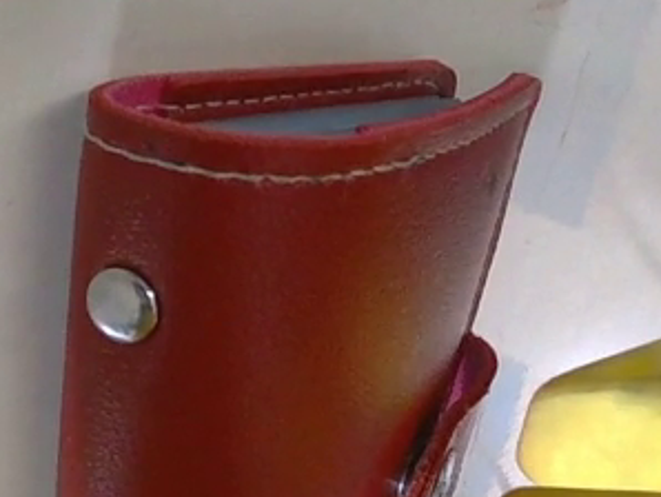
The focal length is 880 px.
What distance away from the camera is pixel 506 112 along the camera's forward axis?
0.378ft

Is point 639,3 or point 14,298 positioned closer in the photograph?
point 14,298

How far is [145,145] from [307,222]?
0.016 metres

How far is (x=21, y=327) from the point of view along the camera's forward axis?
79 millimetres

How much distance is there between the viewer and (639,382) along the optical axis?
0.406 feet

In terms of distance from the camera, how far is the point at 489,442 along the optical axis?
0.243 meters

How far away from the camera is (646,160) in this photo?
266 mm

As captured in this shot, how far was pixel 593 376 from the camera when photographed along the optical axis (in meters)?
0.128

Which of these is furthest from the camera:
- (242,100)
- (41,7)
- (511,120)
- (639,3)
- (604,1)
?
(639,3)

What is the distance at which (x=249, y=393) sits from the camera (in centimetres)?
8.1

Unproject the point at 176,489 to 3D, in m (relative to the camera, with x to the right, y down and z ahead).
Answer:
(-0.015, 0.023, 0.082)

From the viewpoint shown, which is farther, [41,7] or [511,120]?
[511,120]

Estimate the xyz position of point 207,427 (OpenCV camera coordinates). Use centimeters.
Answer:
(-1.2, 1.7, 8.0)

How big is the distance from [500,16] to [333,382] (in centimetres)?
7.9

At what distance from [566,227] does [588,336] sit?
0.084 meters

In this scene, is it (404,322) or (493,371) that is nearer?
(404,322)

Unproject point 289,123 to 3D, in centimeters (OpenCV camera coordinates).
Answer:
(-0.4, -1.3, 9.0)

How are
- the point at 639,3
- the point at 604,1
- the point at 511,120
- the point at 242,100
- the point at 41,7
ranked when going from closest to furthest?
1. the point at 41,7
2. the point at 242,100
3. the point at 511,120
4. the point at 604,1
5. the point at 639,3

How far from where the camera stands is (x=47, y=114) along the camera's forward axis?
7.4 centimetres

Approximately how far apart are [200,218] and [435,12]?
0.216 feet

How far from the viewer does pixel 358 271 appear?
0.278ft

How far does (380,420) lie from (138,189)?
0.044m

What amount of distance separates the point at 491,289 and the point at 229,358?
0.120 metres
